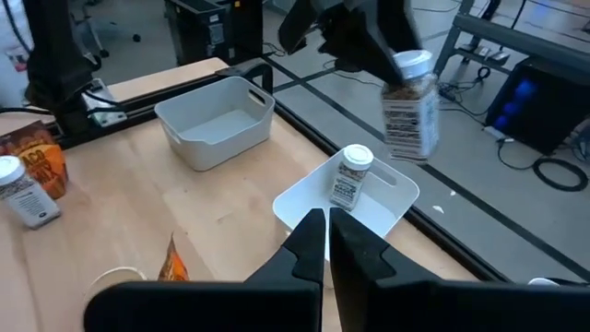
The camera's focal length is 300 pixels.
The camera depth at the white-capped jar at (411, 101) is 0.27 metres.
Between pixel (173, 171) and pixel (561, 69), the one that comes first in depth is pixel (173, 171).
The camera depth at pixel (428, 185) is 1.73 metres.
From where the picture was taken, pixel (513, 219) is about 1.59 metres away.
